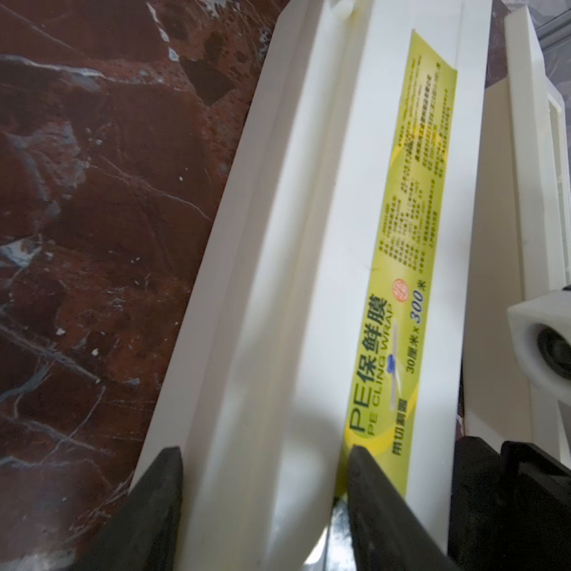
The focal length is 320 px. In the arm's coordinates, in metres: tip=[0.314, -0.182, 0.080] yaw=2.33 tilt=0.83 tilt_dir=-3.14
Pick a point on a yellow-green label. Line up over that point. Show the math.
Yellow-green label: pixel (402, 247)
Where the gripper would land: (264, 465)
Gap right in the picture ≈ 0.049 m
Gap up in the picture ≈ 0.064 m
Picture right, in the arm's axes = (cos(yaw), sin(yaw)) = (cos(2.33), sin(2.33)) = (-0.688, 0.725)
Picture up, in the arm's axes = (-sin(yaw), cos(yaw)) = (-0.725, -0.688)
Move = gap right × picture right + gap up × picture up = 0.049 × (-0.688, 0.725) + 0.064 × (-0.725, -0.688) = (-0.080, -0.009) m
New position = tip + move = (0.314, -0.182) + (-0.080, -0.009) = (0.234, -0.191) m
Length of the move = √((-0.080)² + (-0.009)²) = 0.081 m
Lined up already (within 0.02 m)? 0.081 ≥ 0.02, so no
